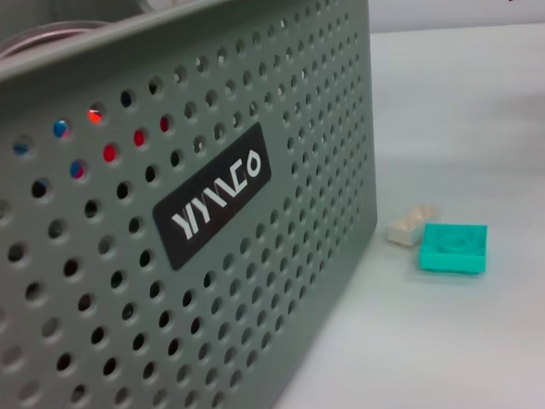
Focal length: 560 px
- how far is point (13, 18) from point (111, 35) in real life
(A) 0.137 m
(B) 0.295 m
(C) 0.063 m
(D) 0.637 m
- (B) 0.295 m
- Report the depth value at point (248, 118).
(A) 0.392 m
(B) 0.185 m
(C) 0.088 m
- (B) 0.185 m
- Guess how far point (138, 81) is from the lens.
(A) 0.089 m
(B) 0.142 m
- (B) 0.142 m
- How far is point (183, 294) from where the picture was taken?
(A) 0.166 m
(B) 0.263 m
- (A) 0.166 m
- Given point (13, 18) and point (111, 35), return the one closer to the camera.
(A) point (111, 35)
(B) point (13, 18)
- (A) point (111, 35)
